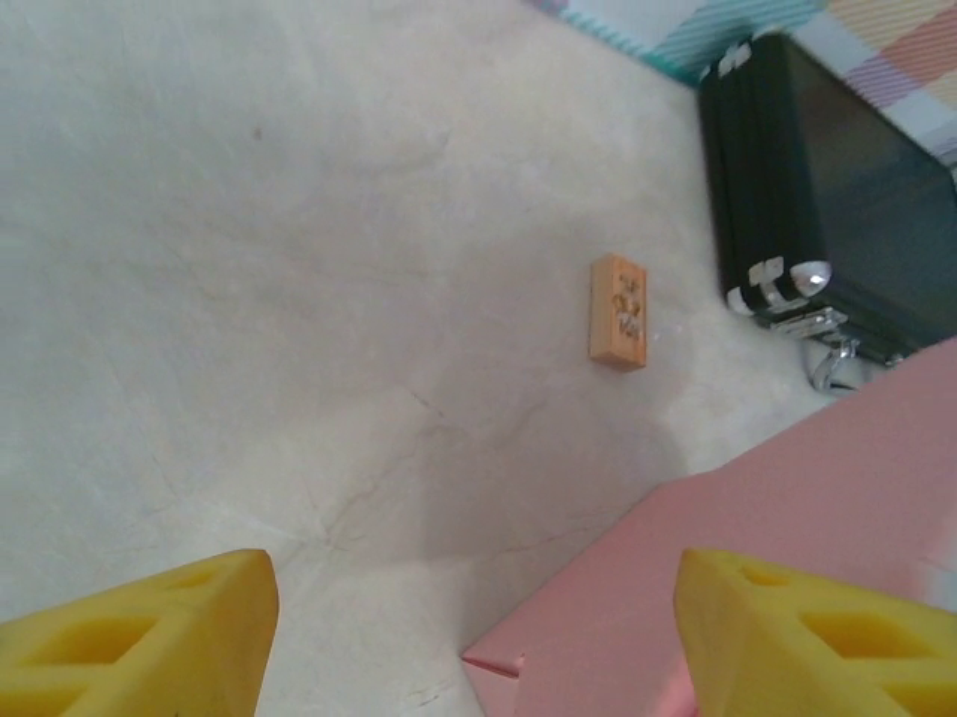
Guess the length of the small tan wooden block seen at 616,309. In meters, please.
About 0.063 m.

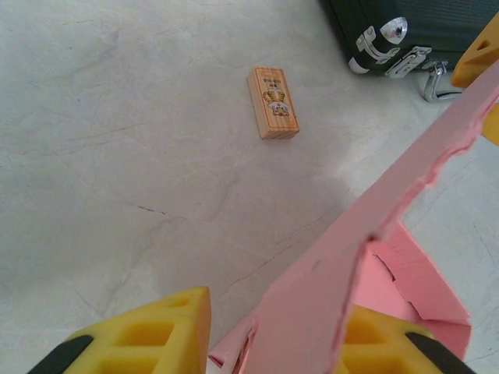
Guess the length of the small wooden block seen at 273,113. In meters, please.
About 0.062 m.

